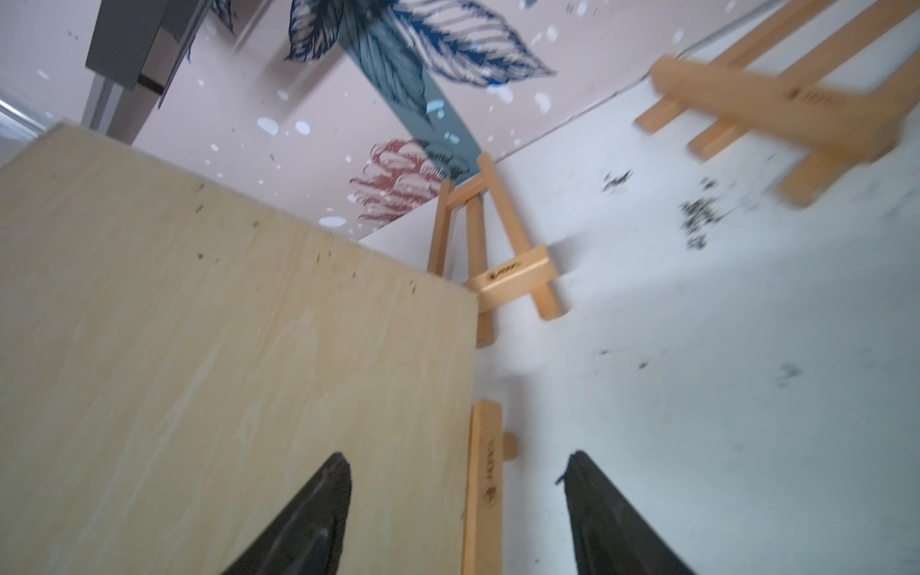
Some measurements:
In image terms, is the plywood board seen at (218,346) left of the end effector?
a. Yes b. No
a
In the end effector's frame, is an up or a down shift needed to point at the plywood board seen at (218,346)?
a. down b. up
a
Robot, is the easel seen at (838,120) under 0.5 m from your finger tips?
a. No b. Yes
b
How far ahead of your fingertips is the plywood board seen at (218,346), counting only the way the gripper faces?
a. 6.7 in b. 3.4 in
b
